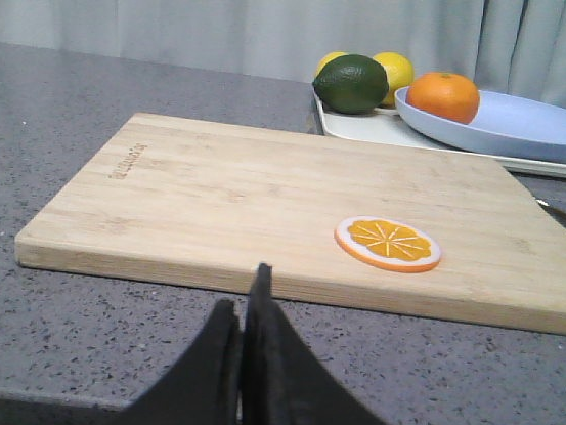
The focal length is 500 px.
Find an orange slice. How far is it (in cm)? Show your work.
Position in the image: (389, 243)
Edges: (336, 230), (440, 259)
Apparent size = √((440 - 336)² + (259 - 230)²) = 108 px
True size ≈ 5.8 cm
Depth = focal length · true size / apparent size = 500 · 5.8 / 108 = 26.9 cm
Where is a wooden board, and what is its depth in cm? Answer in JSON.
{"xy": [271, 205], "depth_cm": 31.8}
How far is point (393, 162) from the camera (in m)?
0.420
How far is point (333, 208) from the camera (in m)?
0.324
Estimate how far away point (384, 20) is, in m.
0.721
